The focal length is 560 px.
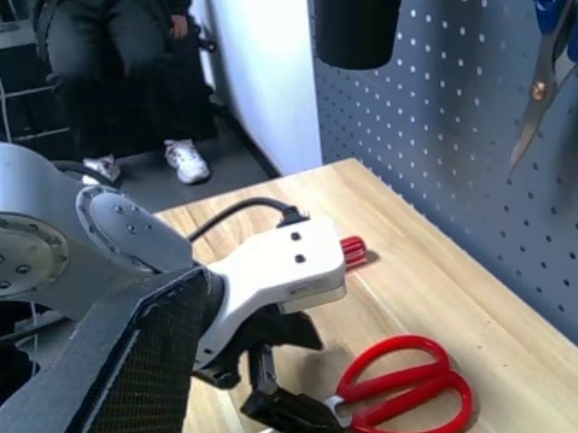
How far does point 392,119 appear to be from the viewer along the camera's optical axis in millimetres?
596

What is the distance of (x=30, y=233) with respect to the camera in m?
0.25

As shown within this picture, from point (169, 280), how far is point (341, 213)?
48.0 cm

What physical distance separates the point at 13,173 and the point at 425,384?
0.886ft

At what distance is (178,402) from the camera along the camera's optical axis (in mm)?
86

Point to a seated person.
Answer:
[114,12]

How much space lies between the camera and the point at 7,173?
0.829ft

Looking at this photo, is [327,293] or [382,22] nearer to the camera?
[327,293]

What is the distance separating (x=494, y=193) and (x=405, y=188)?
16.3cm

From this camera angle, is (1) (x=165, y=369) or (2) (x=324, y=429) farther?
(2) (x=324, y=429)

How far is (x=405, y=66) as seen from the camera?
1.735 feet

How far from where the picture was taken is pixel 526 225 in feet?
1.41

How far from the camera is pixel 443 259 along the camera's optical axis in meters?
0.48

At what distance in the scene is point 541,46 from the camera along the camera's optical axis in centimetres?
30.5

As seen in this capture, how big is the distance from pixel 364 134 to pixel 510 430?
42.5cm

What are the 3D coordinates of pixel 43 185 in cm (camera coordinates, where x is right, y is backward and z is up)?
(-10.8, -26.1, 1.4)

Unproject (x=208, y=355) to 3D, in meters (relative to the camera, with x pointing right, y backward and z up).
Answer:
(-0.044, -0.308, -0.076)

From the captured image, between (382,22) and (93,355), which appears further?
(382,22)
